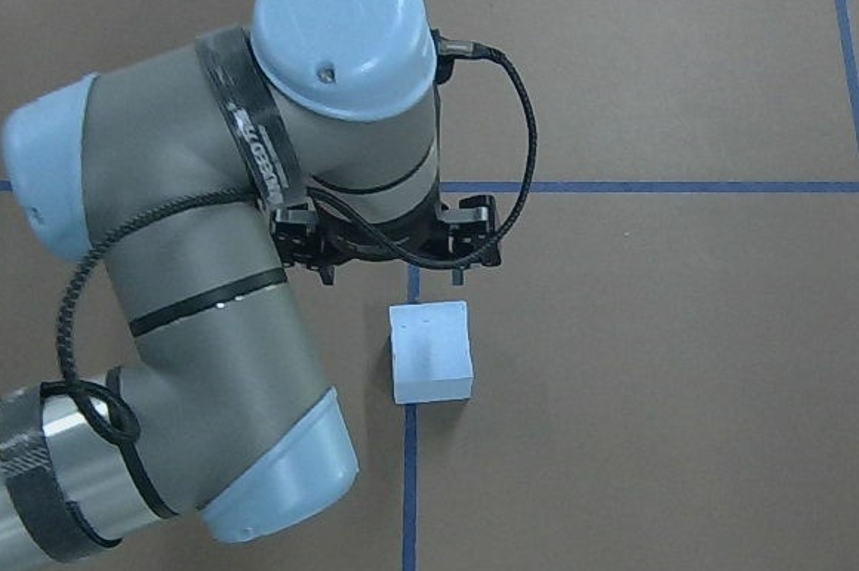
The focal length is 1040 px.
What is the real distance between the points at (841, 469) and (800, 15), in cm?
43.2
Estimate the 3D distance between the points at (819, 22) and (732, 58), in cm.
10.2
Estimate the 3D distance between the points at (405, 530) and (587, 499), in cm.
14.3
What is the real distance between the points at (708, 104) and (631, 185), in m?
0.11
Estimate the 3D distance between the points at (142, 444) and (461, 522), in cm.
39.4
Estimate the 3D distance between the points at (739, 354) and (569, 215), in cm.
18.4
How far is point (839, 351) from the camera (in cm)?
85.2
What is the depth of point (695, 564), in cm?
78.9
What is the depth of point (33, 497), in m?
0.44
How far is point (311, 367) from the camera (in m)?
0.47
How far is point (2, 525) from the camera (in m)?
0.44
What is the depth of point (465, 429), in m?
0.82
